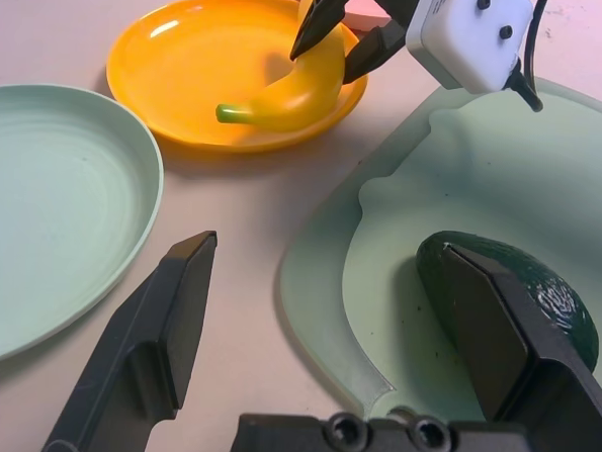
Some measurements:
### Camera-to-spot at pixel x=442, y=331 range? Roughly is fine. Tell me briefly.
Close to 20cm.

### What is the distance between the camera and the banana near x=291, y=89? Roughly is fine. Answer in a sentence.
I'd estimate 27cm.

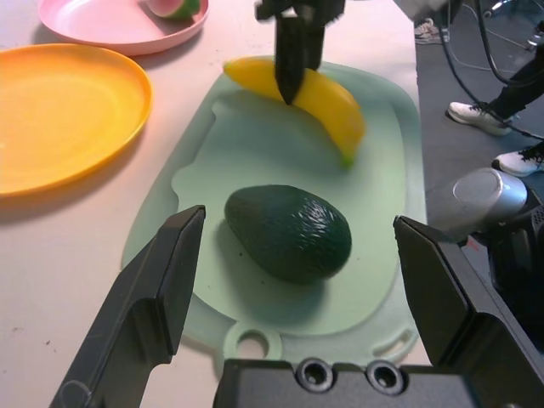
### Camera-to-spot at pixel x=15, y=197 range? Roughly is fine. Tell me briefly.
Close to 25cm.

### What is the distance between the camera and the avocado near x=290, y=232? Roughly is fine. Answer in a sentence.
I'd estimate 18cm.

